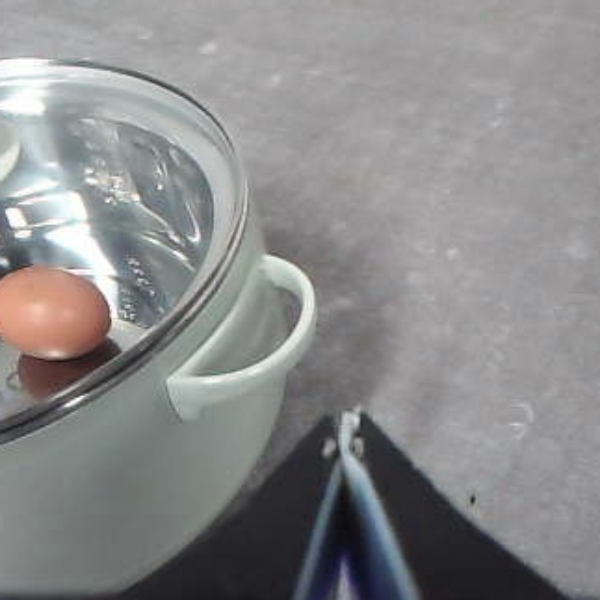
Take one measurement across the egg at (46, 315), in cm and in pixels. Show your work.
Actual span ≈ 3.9 cm
Opposite edges: (31, 356), (64, 271)
Apparent span = √((64 - 31)² + (356 - 271)²) = 91 px
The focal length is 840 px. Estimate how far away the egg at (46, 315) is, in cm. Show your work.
Distance from the camera = focal length × actual span / apparent span = 840 × 3.9 / 91 = 36.0 cm
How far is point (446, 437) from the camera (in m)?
0.413
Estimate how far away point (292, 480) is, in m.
0.104
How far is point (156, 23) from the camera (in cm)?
73.8
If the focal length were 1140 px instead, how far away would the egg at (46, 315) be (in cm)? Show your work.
Distance from the camera = focal length × actual span / apparent span = 1140 × 3.9 / 91 = 48.9 cm
